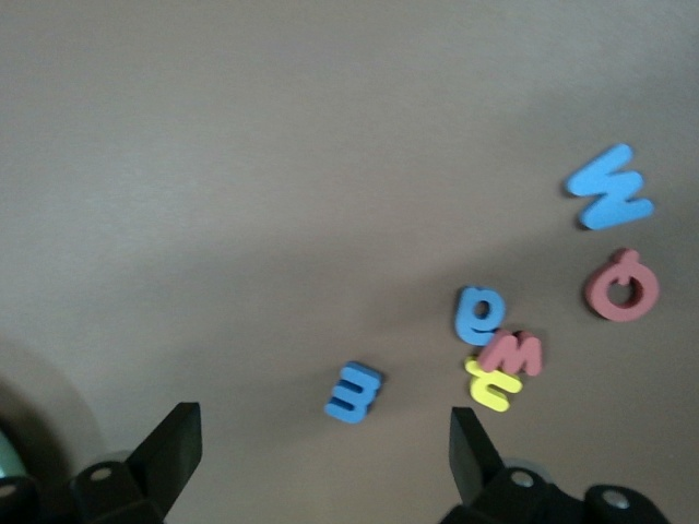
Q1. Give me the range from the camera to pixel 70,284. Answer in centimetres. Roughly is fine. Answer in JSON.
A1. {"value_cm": 27}

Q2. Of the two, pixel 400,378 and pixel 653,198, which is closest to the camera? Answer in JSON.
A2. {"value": "pixel 653,198"}

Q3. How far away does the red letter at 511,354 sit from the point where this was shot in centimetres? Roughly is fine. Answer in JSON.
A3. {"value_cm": 23}

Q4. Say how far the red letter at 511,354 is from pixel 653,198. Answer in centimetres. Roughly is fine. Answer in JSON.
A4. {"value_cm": 11}

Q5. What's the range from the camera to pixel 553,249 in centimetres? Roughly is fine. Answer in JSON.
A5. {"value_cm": 23}

